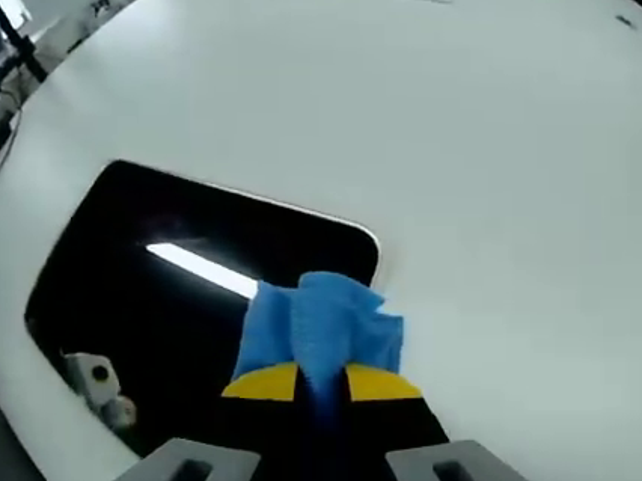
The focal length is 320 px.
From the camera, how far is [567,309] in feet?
0.410

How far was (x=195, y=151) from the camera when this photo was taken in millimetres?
208

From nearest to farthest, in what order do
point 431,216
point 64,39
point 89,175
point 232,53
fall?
point 431,216 → point 89,175 → point 232,53 → point 64,39

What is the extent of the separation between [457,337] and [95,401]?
0.644 feet

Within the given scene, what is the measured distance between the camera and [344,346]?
109 mm

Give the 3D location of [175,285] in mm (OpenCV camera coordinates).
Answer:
(-78, 25, 158)

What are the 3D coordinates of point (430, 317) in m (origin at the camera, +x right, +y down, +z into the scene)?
(0.050, 0.036, 0.138)

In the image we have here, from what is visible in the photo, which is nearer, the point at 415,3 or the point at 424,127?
the point at 424,127

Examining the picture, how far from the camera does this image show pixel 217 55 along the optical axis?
274mm

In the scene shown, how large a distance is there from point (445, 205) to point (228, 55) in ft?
0.836

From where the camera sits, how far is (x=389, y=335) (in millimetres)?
119

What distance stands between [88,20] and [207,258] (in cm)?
519.7

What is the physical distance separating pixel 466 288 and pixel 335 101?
15.2cm

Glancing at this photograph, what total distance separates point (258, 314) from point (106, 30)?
2.434ft

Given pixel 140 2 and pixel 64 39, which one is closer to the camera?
pixel 140 2

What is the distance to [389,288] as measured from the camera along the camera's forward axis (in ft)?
0.482

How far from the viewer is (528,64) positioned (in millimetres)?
212

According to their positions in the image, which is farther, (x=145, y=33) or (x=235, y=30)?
(x=145, y=33)

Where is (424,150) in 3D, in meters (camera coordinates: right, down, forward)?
(0.063, -0.054, 0.180)

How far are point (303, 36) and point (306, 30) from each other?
1.4 centimetres

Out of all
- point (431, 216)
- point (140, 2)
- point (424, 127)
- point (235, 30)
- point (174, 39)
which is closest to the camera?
point (431, 216)

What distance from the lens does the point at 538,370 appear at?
11.6cm

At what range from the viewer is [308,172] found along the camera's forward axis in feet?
0.605
